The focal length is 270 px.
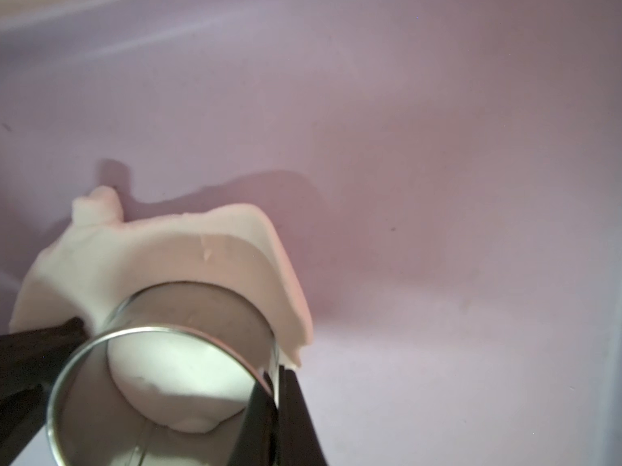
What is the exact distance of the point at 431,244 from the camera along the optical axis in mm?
110

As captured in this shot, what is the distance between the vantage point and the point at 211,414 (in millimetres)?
99

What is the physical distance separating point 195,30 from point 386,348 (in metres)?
0.130

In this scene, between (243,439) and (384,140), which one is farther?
(384,140)

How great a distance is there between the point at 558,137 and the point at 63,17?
0.540 feet

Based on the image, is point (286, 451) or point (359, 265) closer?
point (286, 451)

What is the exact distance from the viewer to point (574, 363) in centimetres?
13.7

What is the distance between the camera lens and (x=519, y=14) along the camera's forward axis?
9.3 cm

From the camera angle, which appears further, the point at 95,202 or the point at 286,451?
the point at 95,202

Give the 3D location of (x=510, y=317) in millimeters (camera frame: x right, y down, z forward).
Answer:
(83, 33, 126)

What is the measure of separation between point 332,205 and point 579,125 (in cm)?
9.0

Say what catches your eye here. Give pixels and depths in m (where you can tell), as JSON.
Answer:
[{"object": "metal ring cutter", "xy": [197, 309]}, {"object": "lilac mat", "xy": [449, 158], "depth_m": 0.102}, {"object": "ragged dough scrap", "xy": [163, 259], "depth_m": 0.088}, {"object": "round white dumpling wrapper", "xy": [173, 387], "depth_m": 0.095}]

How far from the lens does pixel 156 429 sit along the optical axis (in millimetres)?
98

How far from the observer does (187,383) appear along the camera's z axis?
0.095m

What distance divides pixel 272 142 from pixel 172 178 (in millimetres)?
36

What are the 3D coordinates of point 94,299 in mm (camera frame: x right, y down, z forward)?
(-78, 22, 89)

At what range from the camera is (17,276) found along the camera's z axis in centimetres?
8.8

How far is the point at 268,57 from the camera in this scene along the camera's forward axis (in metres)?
0.083
